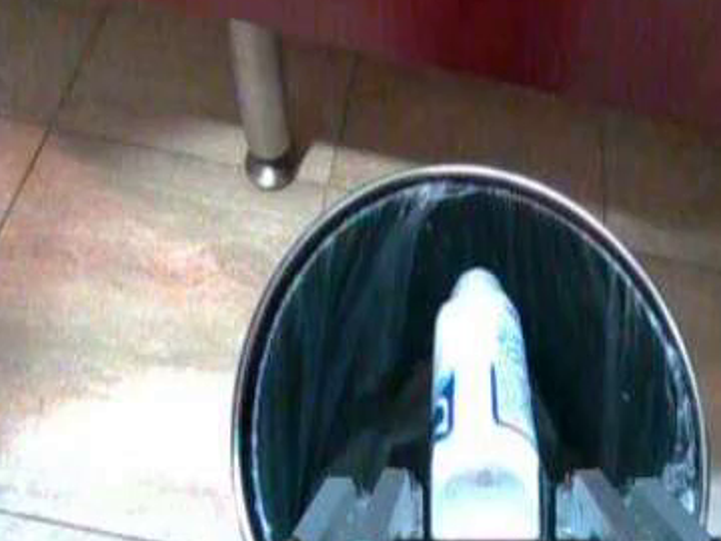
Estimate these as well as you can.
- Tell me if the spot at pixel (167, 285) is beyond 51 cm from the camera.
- yes
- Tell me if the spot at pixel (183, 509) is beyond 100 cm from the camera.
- no
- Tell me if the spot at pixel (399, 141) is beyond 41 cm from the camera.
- yes
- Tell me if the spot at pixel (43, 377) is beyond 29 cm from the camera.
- yes
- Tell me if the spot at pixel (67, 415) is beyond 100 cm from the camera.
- no
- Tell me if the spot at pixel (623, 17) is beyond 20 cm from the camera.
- yes
